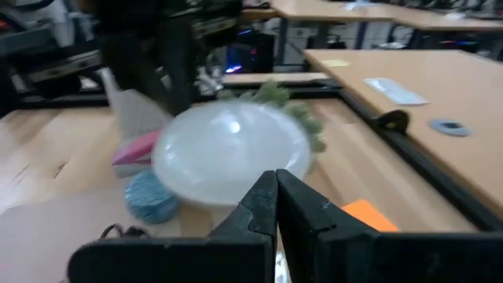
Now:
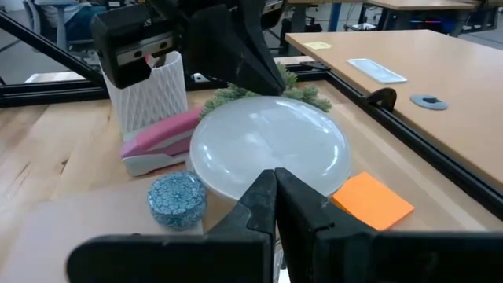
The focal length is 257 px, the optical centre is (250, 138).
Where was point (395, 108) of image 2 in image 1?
[408, 131]
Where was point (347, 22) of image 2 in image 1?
[374, 41]
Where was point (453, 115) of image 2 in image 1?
[476, 143]
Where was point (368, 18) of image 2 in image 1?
[398, 37]
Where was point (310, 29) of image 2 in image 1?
[334, 46]
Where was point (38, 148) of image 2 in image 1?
[42, 150]
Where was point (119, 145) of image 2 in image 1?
[114, 154]
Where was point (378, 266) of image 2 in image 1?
on the gripper
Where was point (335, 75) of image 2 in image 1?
[345, 94]
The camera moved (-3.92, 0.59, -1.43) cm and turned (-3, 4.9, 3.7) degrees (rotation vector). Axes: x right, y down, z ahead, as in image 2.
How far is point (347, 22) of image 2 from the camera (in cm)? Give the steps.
Match in image 1: (374, 41)
Lens distortion: small
With the camera's turn undone = (374, 41) rotated by (3, -4.9, -3.7) degrees = (344, 22)
Parallax in x = 344 - 347 = -3 px, too small to triangulate
Estimated depth ≈ 344.0 cm
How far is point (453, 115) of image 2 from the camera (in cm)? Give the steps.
Match in image 1: (476, 143)
Lens distortion: small
With the camera's turn undone = (476, 143) rotated by (3, -4.9, -3.7) degrees = (439, 117)
Parallax in x = 439 - 453 = -14 px
Pixels from centre = 439 - 250 = 189 px
Depth = (focal length · move right - pixels from centre · move ahead) / parallax = (257 · (-3.92) - 189 · (-1.43)) / (-14) = (-1007.44 - (-270.27)) / (-14) = -737.17 / (-14) = 52.7 cm
